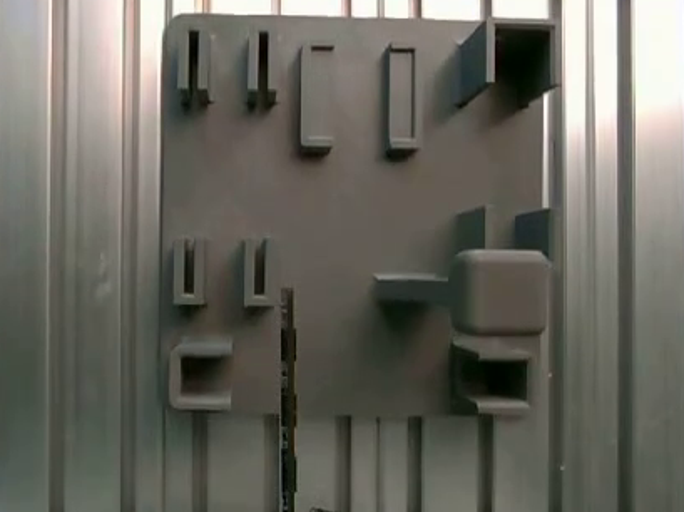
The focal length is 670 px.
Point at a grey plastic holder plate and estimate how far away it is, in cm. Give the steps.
Location: (326, 148)
Endpoints: (350, 414), (353, 21)
Size in the image = √((353 − 350)² + (414 − 21)²) = 393 px
Actual size ≈ 21.3 cm
Depth = focal length × actual size / size in the image = 670 × 21.3 / 393 = 36.3 cm
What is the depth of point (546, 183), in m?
0.366
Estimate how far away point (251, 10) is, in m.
0.364
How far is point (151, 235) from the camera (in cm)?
36.2
